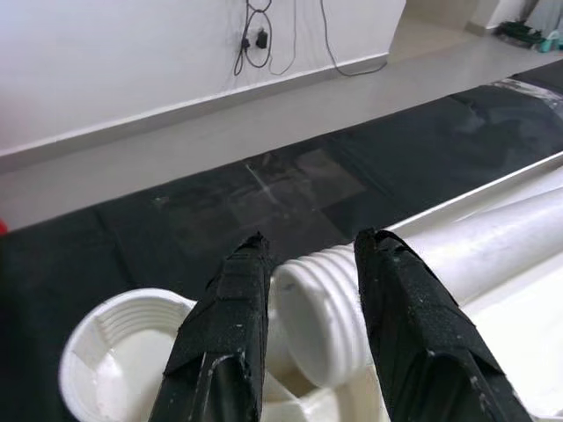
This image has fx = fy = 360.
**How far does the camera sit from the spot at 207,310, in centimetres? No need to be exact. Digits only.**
7

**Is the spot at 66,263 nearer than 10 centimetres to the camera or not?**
no

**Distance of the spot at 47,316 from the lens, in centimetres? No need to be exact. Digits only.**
18

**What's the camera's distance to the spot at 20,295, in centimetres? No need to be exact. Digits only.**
18

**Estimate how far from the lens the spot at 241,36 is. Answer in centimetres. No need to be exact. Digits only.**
140

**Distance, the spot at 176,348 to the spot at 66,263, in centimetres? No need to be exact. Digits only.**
17

